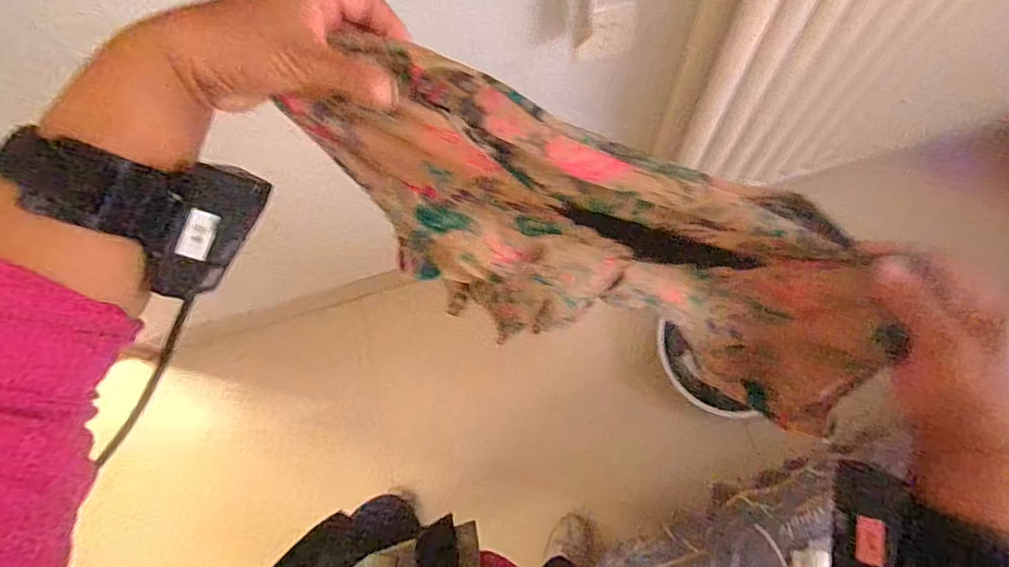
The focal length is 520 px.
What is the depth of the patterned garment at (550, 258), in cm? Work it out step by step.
Opposite edges: (277, 103), (903, 349)
Physical size ≈ 52.0 cm
Apparent size = √((903 - 277)² + (349 - 103)²) = 673 px
Distance = focal length · physical size / apparent size = 520 · 52.0 / 673 = 40.2 cm
